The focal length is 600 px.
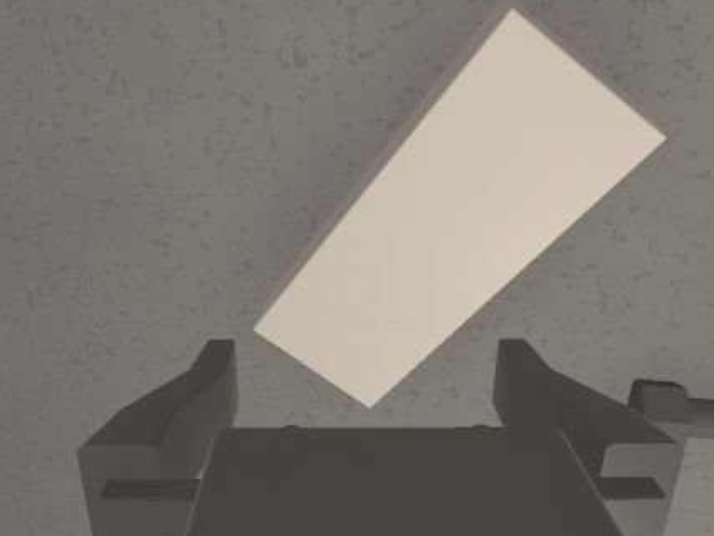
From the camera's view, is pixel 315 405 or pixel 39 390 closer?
pixel 315 405

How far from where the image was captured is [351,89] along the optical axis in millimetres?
214

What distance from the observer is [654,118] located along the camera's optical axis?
0.203 meters

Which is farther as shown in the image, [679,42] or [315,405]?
[315,405]

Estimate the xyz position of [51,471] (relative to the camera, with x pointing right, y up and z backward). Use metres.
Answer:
(-0.185, -0.123, -0.357)

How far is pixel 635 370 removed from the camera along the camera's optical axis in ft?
0.829

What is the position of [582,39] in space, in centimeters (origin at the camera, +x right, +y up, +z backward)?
(7.1, 7.2, -19.5)

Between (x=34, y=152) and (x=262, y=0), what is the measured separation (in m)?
0.119

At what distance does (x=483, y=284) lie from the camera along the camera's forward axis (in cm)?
20.4

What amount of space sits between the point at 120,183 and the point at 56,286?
0.233 feet

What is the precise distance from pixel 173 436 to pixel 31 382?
0.239 m

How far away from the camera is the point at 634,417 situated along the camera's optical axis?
127 mm

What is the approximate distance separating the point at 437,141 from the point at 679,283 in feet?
0.381

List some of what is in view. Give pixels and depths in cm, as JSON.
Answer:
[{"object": "block", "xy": [456, 204], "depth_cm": 19.2}]

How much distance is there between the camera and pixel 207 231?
0.253 metres

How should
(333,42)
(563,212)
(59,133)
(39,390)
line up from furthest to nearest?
(39,390) → (59,133) → (333,42) → (563,212)

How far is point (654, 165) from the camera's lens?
21.1cm

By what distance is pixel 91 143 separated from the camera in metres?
0.242
